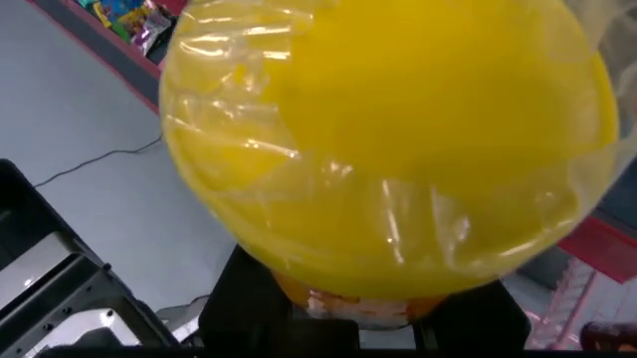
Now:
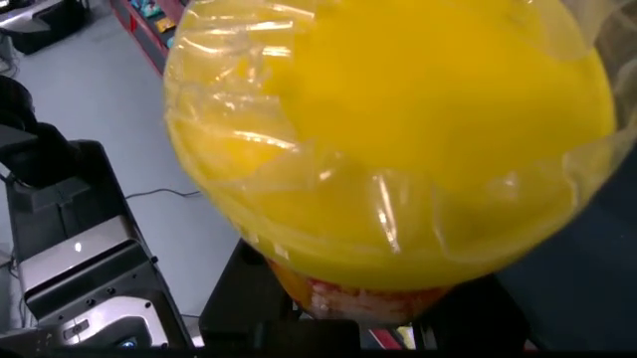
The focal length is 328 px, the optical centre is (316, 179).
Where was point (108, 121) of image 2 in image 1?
[36, 98]
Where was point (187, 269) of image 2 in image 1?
[156, 215]
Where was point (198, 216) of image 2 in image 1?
[154, 167]
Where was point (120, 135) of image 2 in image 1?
[53, 109]
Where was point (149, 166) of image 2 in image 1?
[93, 132]
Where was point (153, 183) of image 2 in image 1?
[101, 147]
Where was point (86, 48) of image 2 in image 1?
out of view
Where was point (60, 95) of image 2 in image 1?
out of view
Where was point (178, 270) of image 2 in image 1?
[147, 218]
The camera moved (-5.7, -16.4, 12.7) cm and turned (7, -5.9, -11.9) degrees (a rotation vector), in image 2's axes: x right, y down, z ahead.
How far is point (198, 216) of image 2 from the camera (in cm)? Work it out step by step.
Match in image 1: (154, 167)
Lens distortion: small
Without the rotation = (154, 167) rotated by (-7, 5.9, 11.9) degrees = (196, 178)
Parallax in y = 178 - 216 = -38 px
Pixels from centre = 178 - 179 = -1 px
Depth = (focal length * move down - pixels from centre * move ahead) / parallax = (328 * (-16.4) - (-1) * 12.7) / (-38) = (-5379.2 - (-12.7)) / (-38) = -5366.5 / (-38) = 141.2 cm
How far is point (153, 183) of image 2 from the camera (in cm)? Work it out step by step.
Match in image 1: (101, 147)
Lens distortion: small
Without the rotation = (101, 147) rotated by (-7, 5.9, 11.9) degrees = (155, 150)
Parallax in y = 150 - 183 = -33 px
Pixels from centre = 150 - 179 = -29 px
Depth = (focal length * move down - pixels from centre * move ahead) / parallax = (328 * (-16.4) - (-29) * 12.7) / (-33) = (-5379.2 - (-368.3)) / (-33) = -5010.9 / (-33) = 151.8 cm
